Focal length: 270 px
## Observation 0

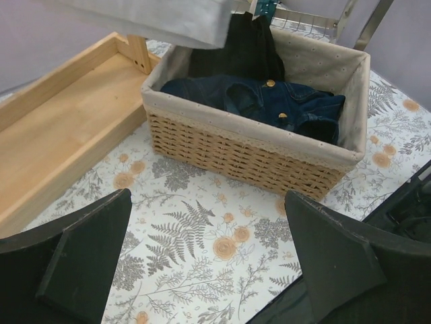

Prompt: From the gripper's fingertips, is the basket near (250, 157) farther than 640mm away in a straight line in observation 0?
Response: No

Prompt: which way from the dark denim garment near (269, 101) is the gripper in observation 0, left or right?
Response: Left

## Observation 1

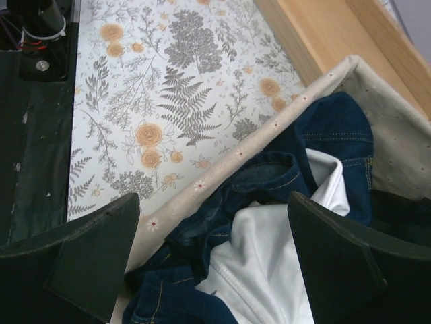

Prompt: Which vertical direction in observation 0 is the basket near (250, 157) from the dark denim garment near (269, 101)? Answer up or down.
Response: Down

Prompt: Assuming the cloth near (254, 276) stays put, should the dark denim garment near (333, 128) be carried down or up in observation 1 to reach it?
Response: Down

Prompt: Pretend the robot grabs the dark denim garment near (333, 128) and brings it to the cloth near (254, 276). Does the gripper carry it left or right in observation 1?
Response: Left

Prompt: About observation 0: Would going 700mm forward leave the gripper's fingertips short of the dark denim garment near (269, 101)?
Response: No

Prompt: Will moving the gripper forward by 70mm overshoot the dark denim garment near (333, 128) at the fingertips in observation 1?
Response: No

